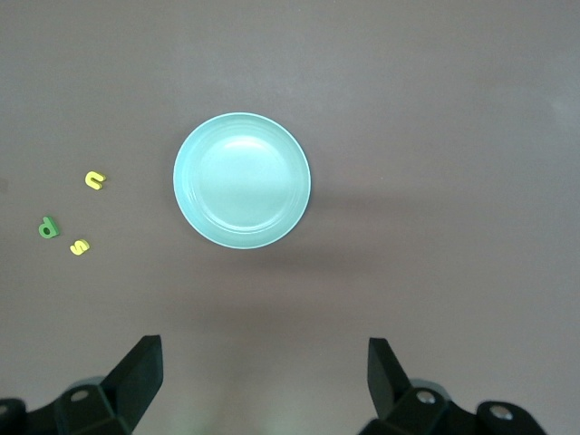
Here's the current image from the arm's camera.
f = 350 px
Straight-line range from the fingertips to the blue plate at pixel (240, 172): 391 millimetres.
